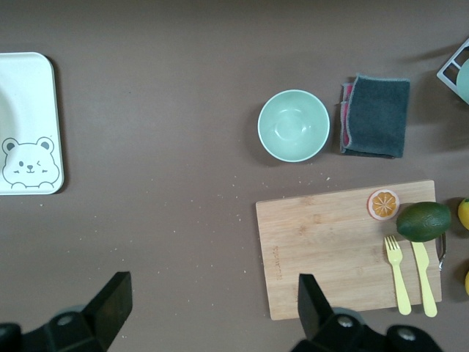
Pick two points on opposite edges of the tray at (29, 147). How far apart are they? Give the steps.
Actual span ~ 27.3 cm
Edge pixels: (32, 52), (32, 194)
Span in pixels = 194 - 52 = 142 px
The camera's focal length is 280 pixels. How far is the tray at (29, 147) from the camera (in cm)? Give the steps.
Distance = focal length * actual span / span in pixels = 280 * 27.3 / 142 = 53.8 cm
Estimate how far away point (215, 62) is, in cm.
52.3
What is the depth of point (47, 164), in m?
0.553
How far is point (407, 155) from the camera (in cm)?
52.3
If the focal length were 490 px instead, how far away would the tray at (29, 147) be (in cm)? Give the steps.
Distance = focal length * actual span / span in pixels = 490 * 27.3 / 142 = 94.2 cm
